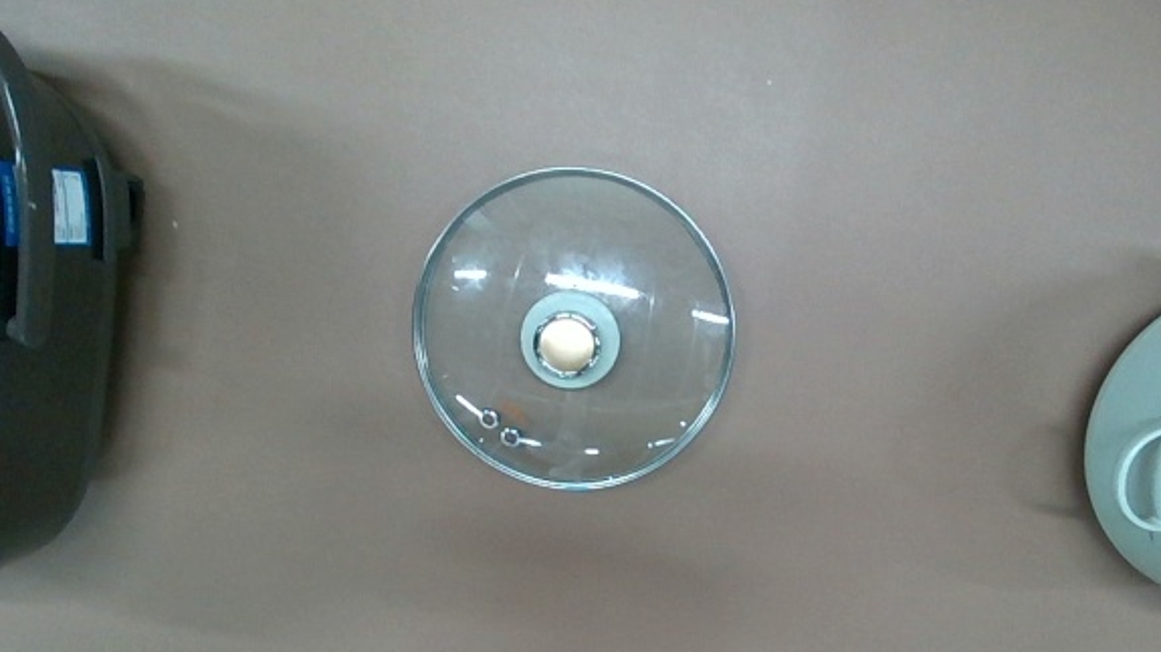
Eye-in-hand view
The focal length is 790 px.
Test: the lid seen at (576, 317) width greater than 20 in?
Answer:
no
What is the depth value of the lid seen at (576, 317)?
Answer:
about 54.0 cm
